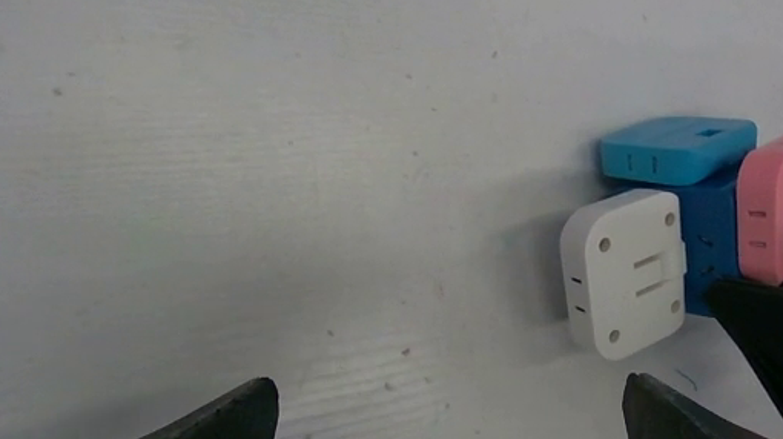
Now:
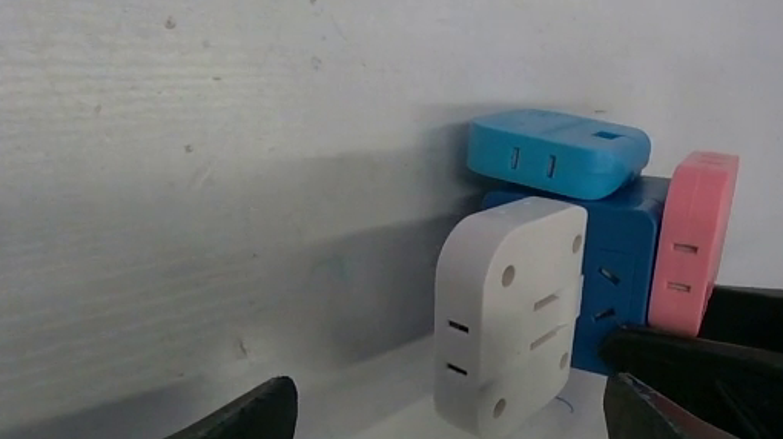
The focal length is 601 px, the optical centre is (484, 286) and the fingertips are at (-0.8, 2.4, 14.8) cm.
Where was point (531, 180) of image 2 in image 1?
[643, 176]
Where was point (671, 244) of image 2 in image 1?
[747, 212]
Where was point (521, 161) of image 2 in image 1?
[634, 164]
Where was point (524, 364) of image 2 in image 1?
[632, 307]
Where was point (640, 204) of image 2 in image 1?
[727, 185]
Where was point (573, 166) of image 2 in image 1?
[669, 162]
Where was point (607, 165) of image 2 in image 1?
[694, 158]
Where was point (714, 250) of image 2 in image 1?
out of view
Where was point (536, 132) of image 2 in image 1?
[645, 141]
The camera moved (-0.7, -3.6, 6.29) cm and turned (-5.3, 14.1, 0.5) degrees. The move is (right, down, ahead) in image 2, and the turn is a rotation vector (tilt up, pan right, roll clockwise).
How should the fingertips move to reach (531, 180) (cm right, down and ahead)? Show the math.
Match in image 1: (643, 176)
Lens distortion: small
With the camera's turn undone = (643, 176) rotated by (5.3, -14.1, -0.5) degrees = (492, 121)
Shift in y = 121 − 180 = -59 px
Pixels from centre = 121 − 286 = -165 px
Depth = (focal length × move down − pixels from centre × move ahead) / shift = (601 × (-3.6) − (-165) × 6.29) / (-59) = (-2163.6 − (-1037.85)) / (-59) = -1125.75 / (-59) = 19.1 cm
Right of the camera = (x − centre x) × depth / focal length = (531 − 484) × 19.1 / 601 = 1.5 cm
Down from the camera = (y − centre y) × depth / focal length = (180 − 286) × 19.1 / 601 = -3.4 cm
Offset = (right, down, depth) − fingertips = (1.5, -3.4, 19.1) − (-0.8, 2.4, 14.8) = (2.3, -5.8, 4.3) cm
If I closed now, would that point be between the fingertips? no
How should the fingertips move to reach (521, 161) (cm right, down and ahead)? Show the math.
Match in image 1: (634, 164)
Lens distortion: small
With the camera's turn undone = (634, 164) rotated by (5.3, -14.1, -0.5) degrees = (483, 109)
Shift in y = 109 − 161 = -52 px
Pixels from centre = 109 − 286 = -177 px
Depth = (focal length × move down − pixels from centre × move ahead) / shift = (601 × (-3.6) − (-177) × 6.29) / (-52) = (-2163.6 − (-1113.33)) / (-52) = -1050.27 / (-52) = 20.2 cm
Right of the camera = (x − centre x) × depth / focal length = (521 − 484) × 20.2 / 601 = 1.2 cm
Down from the camera = (y − centre y) × depth / focal length = (161 − 286) × 20.2 / 601 = -4.2 cm
Offset = (right, down, depth) − fingertips = (1.2, -4.2, 20.2) − (-0.8, 2.4, 14.8) = (2.0, -6.6, 5.4) cm
If I closed now, would that point be between the fingertips? no
